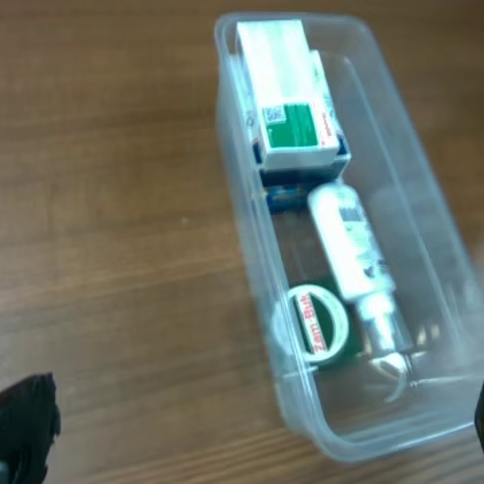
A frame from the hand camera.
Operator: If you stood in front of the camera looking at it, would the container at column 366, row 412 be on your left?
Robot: yes
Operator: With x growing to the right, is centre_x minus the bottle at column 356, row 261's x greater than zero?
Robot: no
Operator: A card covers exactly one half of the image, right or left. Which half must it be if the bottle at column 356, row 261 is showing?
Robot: left
